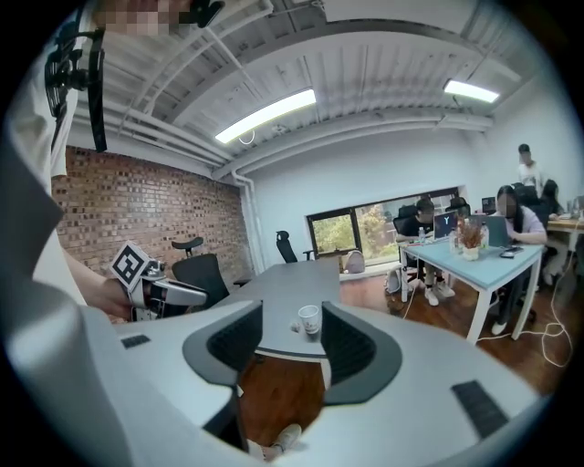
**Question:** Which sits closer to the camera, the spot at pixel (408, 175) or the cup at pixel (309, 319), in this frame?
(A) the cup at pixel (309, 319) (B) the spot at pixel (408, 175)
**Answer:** A

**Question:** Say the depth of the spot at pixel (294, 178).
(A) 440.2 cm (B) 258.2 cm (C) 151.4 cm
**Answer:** B

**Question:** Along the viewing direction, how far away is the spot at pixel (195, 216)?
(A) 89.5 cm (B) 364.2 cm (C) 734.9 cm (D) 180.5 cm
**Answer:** D

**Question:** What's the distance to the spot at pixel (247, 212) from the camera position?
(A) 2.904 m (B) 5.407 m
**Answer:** A

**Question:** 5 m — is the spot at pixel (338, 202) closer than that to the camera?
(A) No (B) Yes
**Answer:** B

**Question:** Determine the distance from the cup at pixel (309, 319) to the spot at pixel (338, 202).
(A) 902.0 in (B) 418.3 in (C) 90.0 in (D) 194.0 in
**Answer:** C

